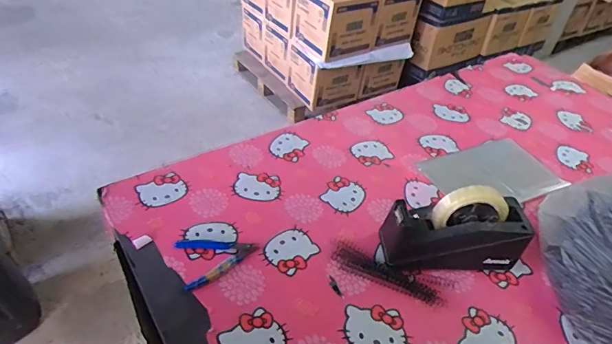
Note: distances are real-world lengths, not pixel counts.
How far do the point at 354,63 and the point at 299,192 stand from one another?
1.748 meters

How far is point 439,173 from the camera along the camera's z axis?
858 mm

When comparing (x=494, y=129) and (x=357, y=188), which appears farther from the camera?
(x=494, y=129)

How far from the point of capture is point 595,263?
58.0cm

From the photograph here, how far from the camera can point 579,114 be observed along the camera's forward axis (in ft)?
3.580

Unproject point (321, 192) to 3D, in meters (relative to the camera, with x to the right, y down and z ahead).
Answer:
(0.028, 0.038, 0.785)

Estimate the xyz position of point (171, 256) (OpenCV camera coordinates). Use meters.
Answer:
(-0.202, 0.128, 0.645)

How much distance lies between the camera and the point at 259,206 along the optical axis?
75.2 centimetres

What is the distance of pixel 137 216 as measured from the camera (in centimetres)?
71.2

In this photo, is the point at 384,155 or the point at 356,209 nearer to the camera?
the point at 356,209

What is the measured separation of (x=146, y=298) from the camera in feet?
1.975

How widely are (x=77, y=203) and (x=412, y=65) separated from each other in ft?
6.724

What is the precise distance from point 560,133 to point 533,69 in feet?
1.110

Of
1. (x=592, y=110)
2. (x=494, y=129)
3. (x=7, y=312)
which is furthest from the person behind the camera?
(x=7, y=312)

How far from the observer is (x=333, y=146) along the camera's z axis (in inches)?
35.31

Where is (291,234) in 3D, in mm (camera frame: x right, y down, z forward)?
(-24, 103, 702)

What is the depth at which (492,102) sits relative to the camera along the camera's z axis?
3.584 feet

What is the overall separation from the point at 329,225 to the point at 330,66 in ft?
5.629

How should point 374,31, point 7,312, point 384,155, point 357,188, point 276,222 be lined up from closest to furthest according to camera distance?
point 276,222 < point 357,188 < point 384,155 < point 7,312 < point 374,31

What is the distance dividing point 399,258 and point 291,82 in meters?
2.019

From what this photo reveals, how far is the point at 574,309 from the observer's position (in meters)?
0.587

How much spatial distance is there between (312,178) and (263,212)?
0.405ft

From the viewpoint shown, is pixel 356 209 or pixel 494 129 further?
pixel 494 129
